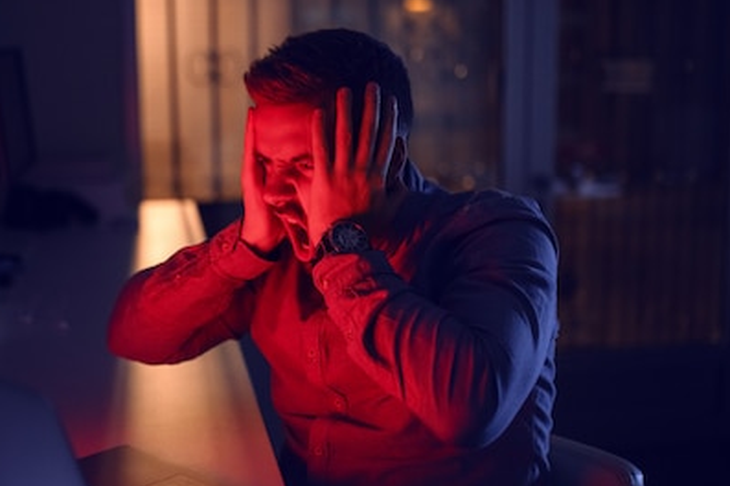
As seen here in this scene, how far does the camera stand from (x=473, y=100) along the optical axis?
14.4ft

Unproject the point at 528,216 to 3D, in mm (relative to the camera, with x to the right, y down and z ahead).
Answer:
(231, -38, 1465)

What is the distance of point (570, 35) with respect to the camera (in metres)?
4.14

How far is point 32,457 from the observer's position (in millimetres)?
933

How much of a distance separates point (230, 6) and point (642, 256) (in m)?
2.01

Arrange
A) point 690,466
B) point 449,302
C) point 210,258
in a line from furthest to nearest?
point 690,466, point 210,258, point 449,302

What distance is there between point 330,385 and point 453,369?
1.02 ft

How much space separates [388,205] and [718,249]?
10.5 ft

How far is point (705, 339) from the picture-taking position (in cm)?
440

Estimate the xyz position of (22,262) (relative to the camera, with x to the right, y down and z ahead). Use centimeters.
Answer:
(-90, 5, 262)

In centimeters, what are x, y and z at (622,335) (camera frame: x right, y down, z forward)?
(108, 39, 438)

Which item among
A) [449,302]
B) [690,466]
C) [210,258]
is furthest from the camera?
[690,466]

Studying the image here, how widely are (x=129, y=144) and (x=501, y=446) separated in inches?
115

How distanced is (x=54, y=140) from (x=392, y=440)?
2920 mm

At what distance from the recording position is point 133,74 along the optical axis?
399 centimetres

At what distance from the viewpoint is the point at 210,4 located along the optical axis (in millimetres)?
4118

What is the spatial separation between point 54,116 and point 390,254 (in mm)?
2794

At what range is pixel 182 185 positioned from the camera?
4.31 meters

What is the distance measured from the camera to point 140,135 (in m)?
4.08

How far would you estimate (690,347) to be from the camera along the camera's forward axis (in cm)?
429

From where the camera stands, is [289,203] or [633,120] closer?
[289,203]

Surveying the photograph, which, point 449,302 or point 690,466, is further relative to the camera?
point 690,466

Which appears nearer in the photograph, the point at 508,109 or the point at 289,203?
the point at 289,203
